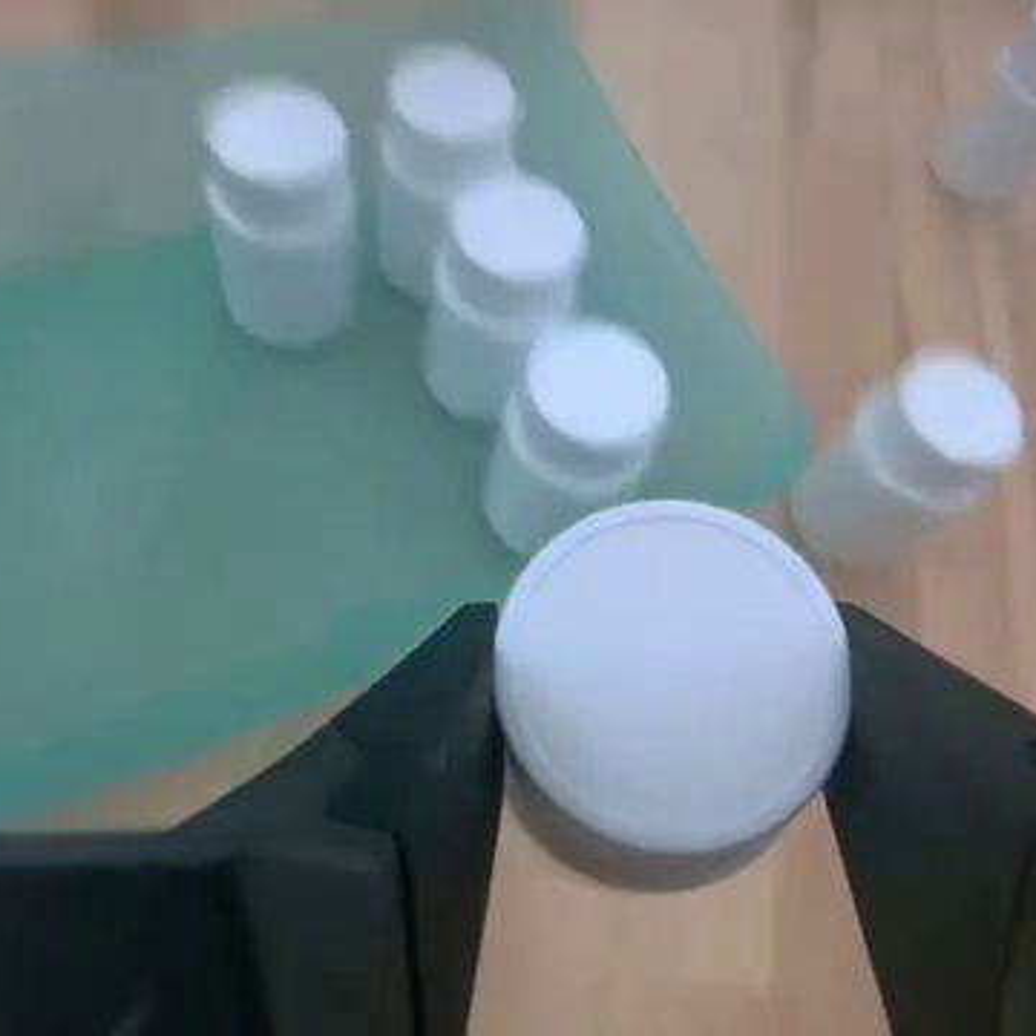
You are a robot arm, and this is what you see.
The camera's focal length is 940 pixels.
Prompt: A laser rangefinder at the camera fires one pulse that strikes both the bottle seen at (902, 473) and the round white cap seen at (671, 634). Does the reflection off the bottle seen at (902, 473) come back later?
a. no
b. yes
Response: b

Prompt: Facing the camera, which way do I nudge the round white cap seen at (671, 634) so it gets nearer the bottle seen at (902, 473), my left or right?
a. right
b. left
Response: b

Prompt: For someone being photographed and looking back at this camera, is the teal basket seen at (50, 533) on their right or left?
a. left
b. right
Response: b

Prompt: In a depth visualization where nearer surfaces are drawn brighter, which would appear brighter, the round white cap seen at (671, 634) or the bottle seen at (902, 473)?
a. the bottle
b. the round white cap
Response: b

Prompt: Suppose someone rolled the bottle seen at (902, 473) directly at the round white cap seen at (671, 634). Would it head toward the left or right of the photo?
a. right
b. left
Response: b

